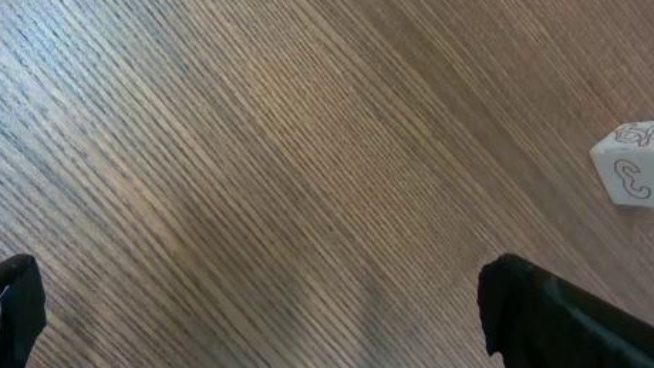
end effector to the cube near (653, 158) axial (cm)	9.7
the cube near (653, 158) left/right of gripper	right
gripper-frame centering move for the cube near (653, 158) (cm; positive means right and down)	16.4, 3.0
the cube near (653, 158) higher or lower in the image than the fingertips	higher
